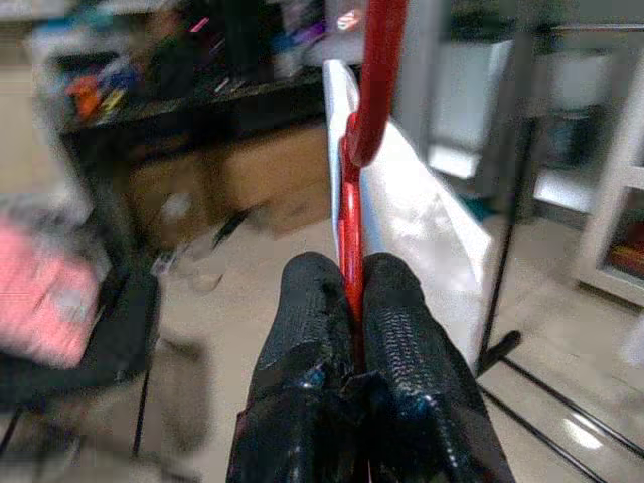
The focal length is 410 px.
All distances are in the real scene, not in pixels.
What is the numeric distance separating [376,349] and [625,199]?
139.8 centimetres

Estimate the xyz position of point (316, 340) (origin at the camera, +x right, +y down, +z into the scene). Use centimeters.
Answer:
(-0.1, 1.6, 6.4)

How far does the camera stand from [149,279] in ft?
3.47

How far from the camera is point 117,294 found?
3.289 ft

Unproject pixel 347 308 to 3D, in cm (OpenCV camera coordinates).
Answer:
(0.5, 1.3, 7.4)

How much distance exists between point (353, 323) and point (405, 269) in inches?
0.92

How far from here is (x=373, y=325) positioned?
0.07m

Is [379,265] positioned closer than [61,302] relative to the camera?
Yes

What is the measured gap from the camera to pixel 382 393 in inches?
2.38

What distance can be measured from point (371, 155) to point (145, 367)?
2.949ft

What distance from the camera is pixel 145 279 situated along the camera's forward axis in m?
1.05

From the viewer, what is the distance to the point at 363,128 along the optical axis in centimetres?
7.3

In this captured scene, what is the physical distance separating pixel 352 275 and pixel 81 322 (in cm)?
97.0

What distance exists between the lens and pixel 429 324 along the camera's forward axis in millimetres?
70

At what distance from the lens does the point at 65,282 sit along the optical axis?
2.884 feet

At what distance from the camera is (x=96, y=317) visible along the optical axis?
0.94 meters

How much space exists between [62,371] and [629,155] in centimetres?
147.4

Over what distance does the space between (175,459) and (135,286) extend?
43.8cm

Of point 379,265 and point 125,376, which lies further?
point 125,376

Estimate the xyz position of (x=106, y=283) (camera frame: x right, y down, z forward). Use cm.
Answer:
(-54.4, 11.5, 101.8)
